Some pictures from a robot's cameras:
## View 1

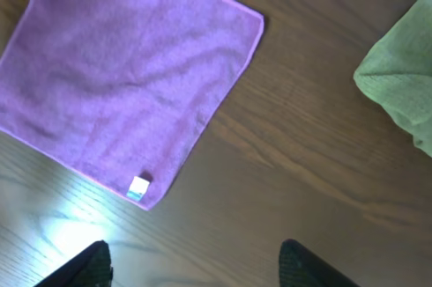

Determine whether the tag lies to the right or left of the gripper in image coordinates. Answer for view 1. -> left
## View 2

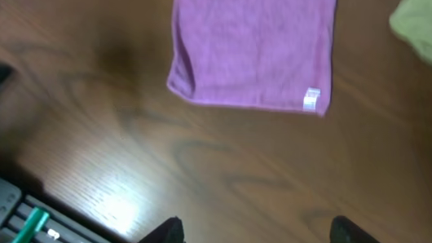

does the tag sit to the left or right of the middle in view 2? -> right
